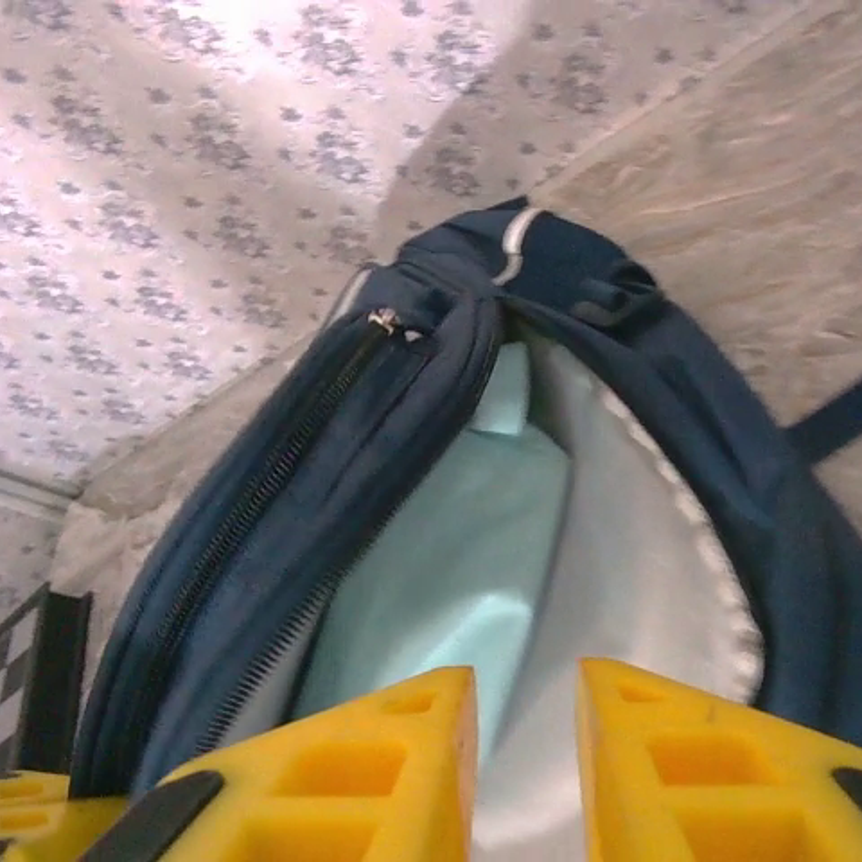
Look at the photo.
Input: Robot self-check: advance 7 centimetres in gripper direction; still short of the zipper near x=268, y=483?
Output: Yes.
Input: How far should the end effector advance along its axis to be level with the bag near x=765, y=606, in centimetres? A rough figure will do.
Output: 13 centimetres.
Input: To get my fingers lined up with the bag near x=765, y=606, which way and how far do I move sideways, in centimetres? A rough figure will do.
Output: 9 centimetres right.
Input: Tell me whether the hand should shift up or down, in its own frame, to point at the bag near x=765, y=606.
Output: Down.
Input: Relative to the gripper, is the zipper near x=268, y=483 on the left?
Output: Yes.
